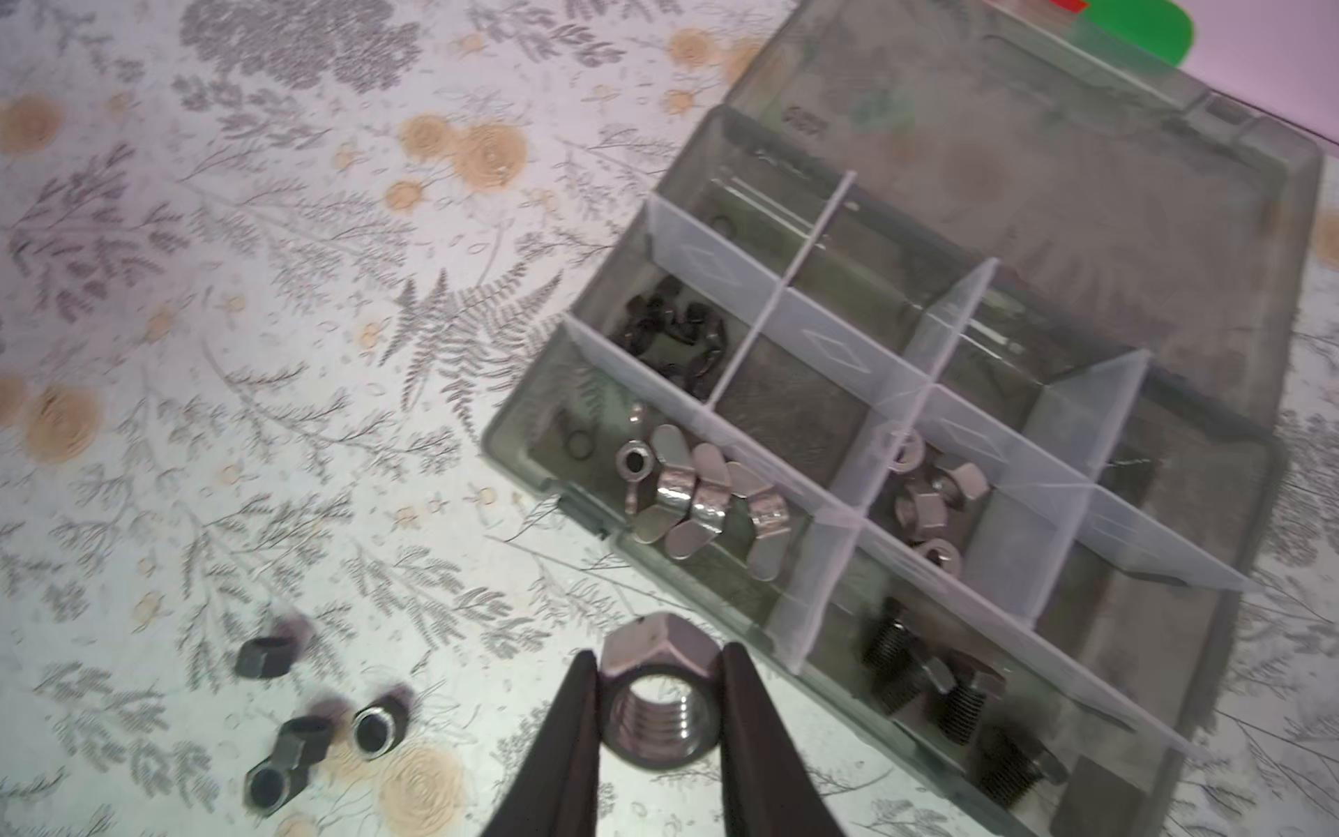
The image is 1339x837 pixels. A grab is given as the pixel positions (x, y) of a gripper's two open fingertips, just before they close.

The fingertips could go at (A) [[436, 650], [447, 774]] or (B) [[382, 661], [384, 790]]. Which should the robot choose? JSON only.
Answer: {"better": "B", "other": "misses"}

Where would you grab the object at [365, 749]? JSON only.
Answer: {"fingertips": [[379, 663], [388, 788]]}

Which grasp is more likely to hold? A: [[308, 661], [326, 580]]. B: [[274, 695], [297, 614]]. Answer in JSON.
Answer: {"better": "B", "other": "finger_hits_object"}

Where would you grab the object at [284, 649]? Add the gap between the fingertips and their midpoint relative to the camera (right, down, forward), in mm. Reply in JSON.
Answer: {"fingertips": [[271, 695], [292, 612]], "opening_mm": 35, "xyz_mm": [-182, 110, 225]}

